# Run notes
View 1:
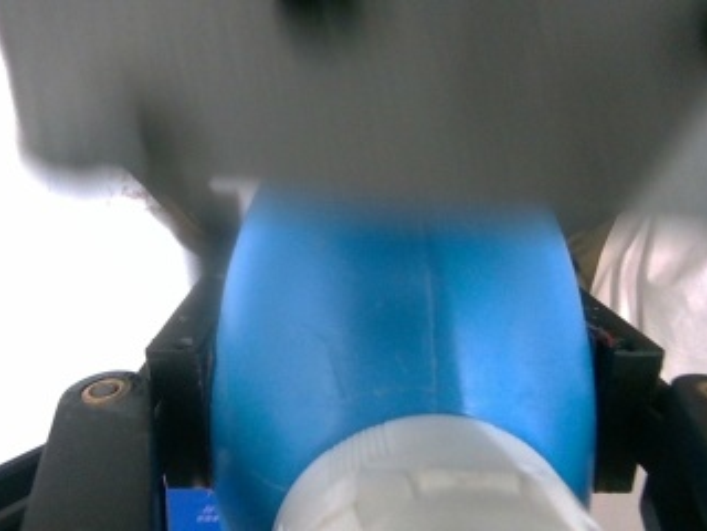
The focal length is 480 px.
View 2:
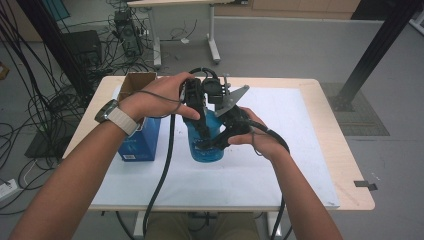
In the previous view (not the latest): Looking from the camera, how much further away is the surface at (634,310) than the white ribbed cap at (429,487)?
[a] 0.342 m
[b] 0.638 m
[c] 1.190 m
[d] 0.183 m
a
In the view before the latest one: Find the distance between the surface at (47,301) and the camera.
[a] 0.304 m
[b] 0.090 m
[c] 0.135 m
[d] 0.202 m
a
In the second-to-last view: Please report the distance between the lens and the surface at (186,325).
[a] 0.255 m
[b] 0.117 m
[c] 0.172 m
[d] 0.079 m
d
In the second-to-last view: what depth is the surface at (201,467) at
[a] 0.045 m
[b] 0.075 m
b
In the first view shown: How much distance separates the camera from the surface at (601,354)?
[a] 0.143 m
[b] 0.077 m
b
